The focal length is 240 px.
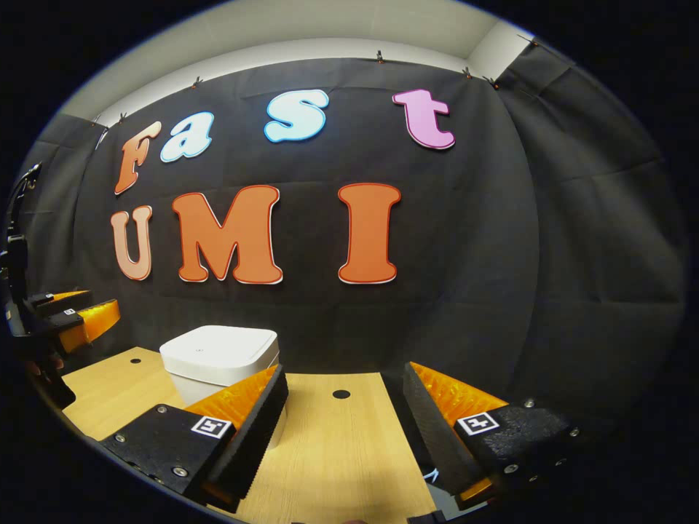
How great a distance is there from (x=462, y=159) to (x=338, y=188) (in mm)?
358

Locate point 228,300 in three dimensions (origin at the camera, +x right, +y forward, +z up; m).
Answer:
(-0.354, 0.608, -0.126)

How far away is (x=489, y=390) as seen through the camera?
60.0 centimetres

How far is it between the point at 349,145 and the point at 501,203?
458 mm

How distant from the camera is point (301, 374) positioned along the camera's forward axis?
2.167 feet

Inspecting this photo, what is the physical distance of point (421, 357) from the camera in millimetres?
634

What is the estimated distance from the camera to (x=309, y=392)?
0.565 metres

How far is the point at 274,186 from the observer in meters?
0.557

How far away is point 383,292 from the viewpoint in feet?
1.981

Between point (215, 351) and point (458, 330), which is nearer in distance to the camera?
point (215, 351)

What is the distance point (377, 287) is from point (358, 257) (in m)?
0.105

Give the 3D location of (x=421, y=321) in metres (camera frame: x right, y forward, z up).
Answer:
(0.204, 0.611, -0.187)

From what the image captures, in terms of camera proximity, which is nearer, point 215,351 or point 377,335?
point 215,351

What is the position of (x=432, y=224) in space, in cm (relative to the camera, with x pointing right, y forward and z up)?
(21.2, 56.5, 10.9)

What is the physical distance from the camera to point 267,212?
0.564m

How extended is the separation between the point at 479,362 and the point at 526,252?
437 mm

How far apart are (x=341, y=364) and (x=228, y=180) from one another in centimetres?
70.4

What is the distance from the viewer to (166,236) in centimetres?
56.2

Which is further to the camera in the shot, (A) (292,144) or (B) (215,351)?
(A) (292,144)

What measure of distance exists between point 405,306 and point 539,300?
48.8 centimetres

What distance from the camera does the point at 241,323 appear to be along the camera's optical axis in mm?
624
